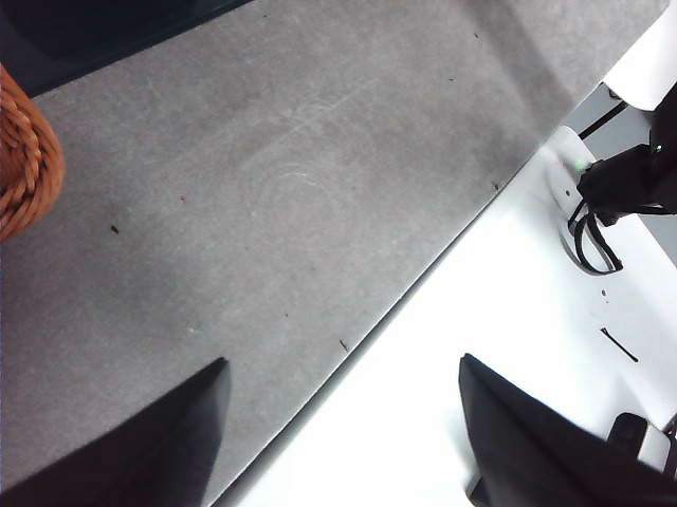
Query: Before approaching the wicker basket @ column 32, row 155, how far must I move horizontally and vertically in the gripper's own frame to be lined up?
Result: left by 13.6 cm, up by 3.8 cm
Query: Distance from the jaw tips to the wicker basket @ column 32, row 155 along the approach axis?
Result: approx. 10.4 cm
